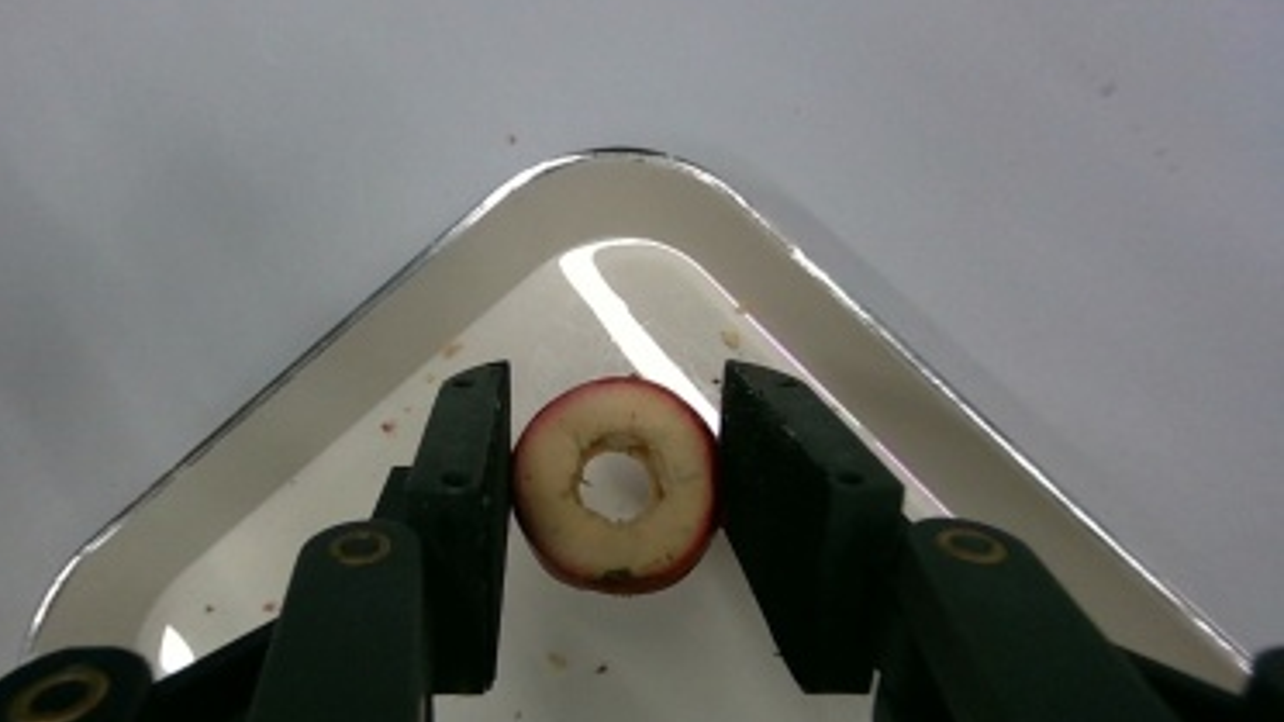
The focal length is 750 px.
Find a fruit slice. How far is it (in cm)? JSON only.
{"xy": [609, 554], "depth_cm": 8.7}
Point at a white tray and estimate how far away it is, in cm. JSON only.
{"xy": [616, 271], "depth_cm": 13.9}
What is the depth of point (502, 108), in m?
0.156
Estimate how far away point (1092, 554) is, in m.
0.101
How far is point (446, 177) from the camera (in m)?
0.154
